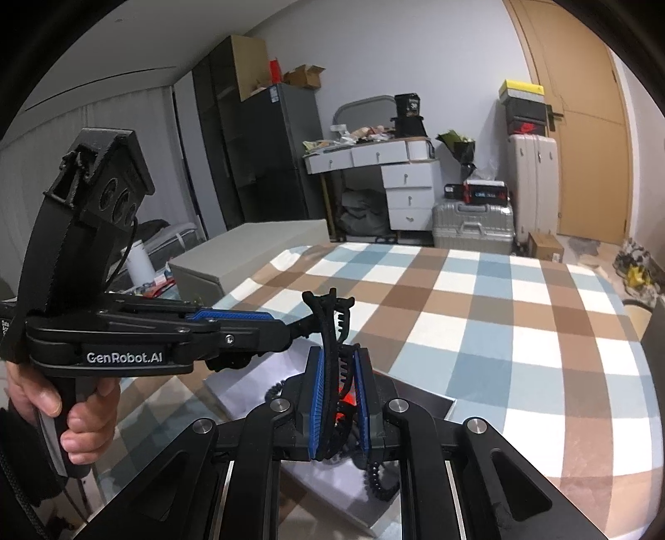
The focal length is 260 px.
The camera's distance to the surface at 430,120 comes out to 5.1 ft.
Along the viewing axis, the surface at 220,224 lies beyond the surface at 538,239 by 5.7 ft.
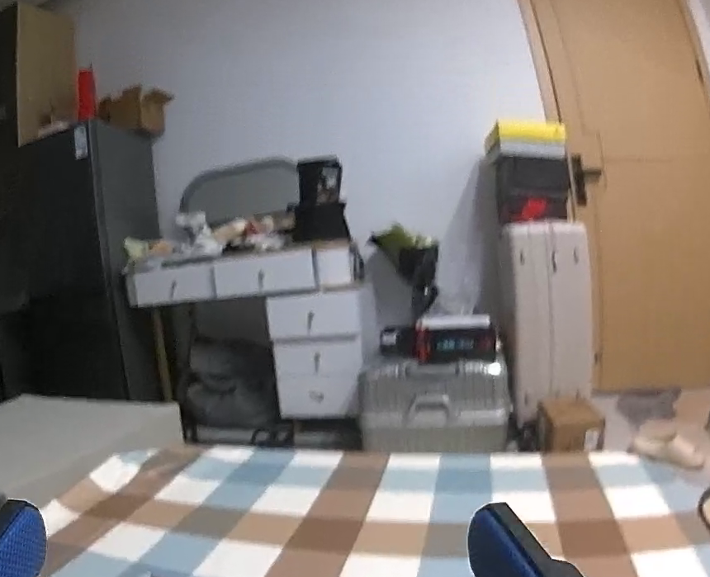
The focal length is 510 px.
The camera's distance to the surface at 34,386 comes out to 6.9 ft.
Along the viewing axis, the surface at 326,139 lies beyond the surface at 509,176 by 1.6 ft.
